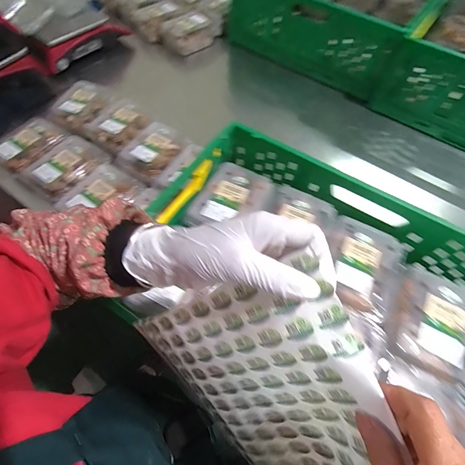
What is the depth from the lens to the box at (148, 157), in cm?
71.3
